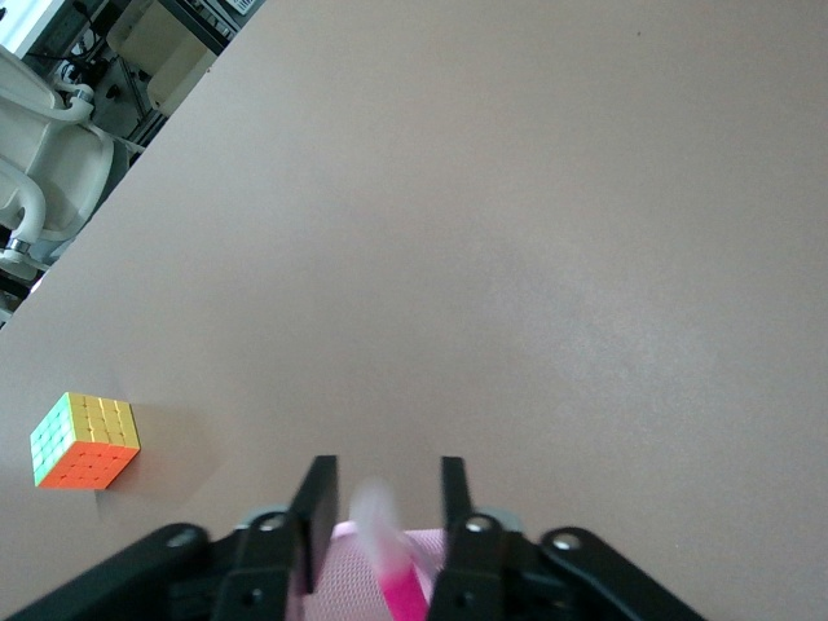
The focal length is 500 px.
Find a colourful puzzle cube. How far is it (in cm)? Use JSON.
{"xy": [83, 441], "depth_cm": 42.0}
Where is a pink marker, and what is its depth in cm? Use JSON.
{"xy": [397, 582], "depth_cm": 19.5}
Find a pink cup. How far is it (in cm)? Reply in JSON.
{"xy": [352, 582], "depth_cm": 21.0}
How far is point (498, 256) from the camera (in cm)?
32.7
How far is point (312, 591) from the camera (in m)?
0.13
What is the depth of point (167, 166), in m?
0.61
